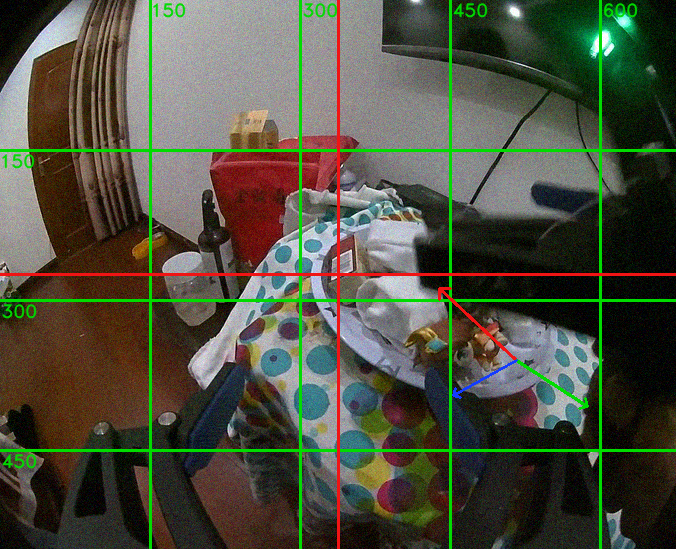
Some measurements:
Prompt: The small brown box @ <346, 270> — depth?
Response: 215mm

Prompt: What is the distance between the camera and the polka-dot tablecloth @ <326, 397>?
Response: 162mm

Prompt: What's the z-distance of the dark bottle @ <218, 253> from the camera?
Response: 379mm

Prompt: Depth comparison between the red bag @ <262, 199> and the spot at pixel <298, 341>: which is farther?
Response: the red bag @ <262, 199>

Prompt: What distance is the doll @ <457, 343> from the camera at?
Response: 152mm

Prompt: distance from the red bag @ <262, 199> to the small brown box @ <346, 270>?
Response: 229mm

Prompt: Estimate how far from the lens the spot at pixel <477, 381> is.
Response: 168mm

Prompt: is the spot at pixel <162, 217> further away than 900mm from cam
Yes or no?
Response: yes

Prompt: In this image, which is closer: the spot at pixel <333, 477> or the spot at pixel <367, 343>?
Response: the spot at pixel <333, 477>

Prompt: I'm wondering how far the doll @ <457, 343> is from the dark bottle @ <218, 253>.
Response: 359mm

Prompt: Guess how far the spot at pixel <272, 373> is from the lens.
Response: 175mm

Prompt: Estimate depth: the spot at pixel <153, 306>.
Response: 426mm

